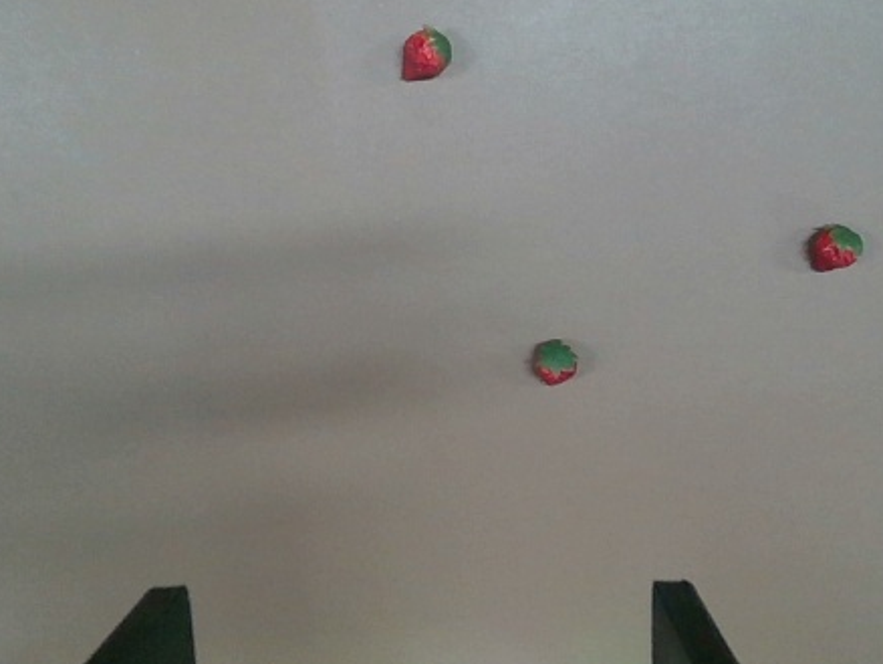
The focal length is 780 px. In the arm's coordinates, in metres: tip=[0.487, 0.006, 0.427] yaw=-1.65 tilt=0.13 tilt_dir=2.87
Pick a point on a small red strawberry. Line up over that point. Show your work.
Small red strawberry: pixel (426, 53)
Spot straight below the gripper: (468, 246)
Offset right in the picture ≈ -0.026 m
Offset up in the picture ≈ 0.138 m
Picture right, in the arm's axes = (cos(yaw), sin(yaw)) = (cos(-1.65), sin(-1.65)) = (-0.079, -0.997)
Picture up, in the arm's axes = (-sin(yaw), cos(yaw)) = (0.997, -0.079)
Move = offset right * picture right + offset up * picture up = -0.026 * (-0.079, -0.997) + 0.138 * (0.997, -0.079) = (0.140, 0.015) m
Target = tip + move = (0.487, 0.006) + (0.140, 0.015) = (0.627, 0.021) m
Length of the move = sqrt(0.140^2 + 0.015^2) = 0.141 m
Lined up before the move (within 0.02 m)? 0.141 >= 0.02, so no
